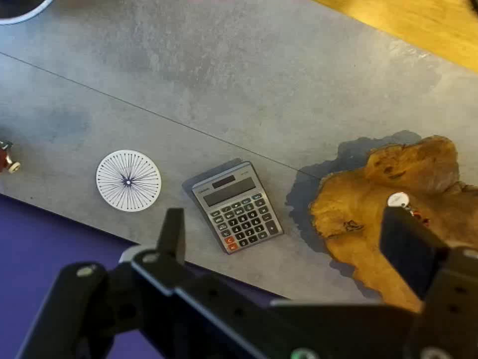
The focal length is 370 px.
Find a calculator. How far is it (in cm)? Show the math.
Pixel: (229, 195)
Endpoints: (210, 221), (266, 196)
Size in the image = sqrt((266 - 210)^2 + (221 - 196)^2) = 61 px
Real size ≈ 10.1 cm
Depth = focal length * real size / size in the image = 370 * 10.1 / 61 = 61.3 cm
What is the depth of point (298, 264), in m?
0.629
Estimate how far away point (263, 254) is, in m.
0.627
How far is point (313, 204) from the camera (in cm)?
53.8
